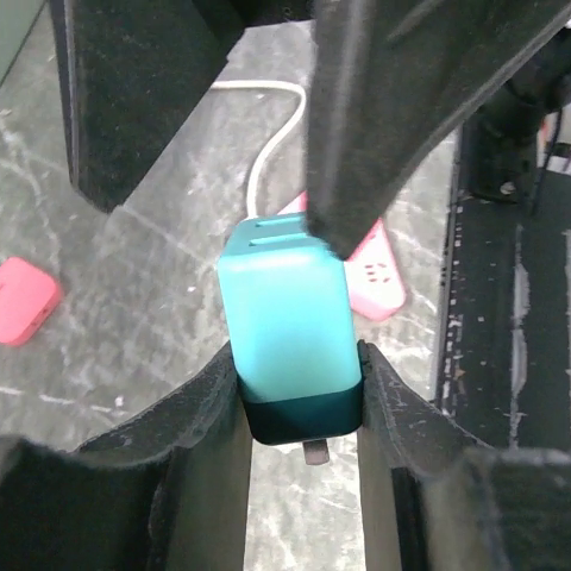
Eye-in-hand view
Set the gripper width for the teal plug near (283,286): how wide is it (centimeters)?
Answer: 2.5 cm.
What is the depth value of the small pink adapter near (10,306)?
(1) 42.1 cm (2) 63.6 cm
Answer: 1
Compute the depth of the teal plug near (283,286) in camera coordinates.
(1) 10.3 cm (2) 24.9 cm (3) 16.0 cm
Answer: 1
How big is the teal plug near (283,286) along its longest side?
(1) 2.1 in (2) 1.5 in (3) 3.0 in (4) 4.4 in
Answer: 1
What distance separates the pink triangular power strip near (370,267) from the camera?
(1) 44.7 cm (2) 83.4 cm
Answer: 1
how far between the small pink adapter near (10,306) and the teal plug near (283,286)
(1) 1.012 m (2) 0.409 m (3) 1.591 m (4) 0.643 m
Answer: 2
